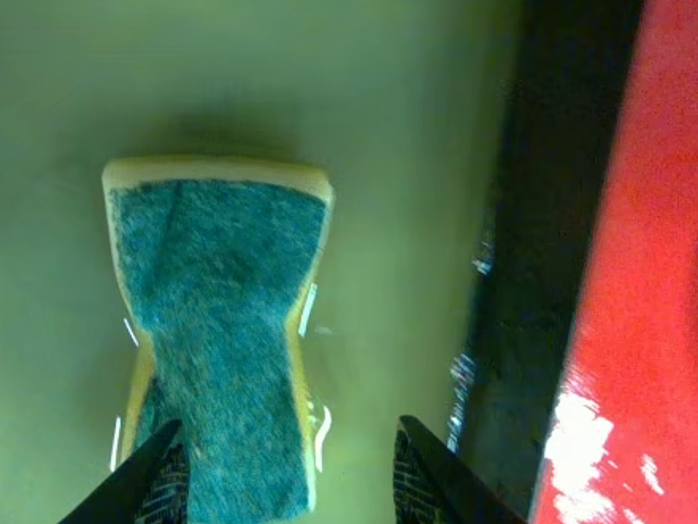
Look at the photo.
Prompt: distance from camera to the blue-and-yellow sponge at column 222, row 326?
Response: About 11.1 cm.

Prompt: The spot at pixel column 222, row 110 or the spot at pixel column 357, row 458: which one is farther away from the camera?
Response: The spot at pixel column 357, row 458.

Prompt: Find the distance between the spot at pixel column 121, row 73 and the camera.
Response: About 12.2 cm.

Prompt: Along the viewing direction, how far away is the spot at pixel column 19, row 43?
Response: About 11.6 cm.

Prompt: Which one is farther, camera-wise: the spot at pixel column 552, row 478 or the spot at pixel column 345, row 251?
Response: The spot at pixel column 552, row 478.

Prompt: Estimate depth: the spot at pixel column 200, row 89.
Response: About 12.7 cm.

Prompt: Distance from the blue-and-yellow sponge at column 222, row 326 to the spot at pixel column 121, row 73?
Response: About 6.8 cm.

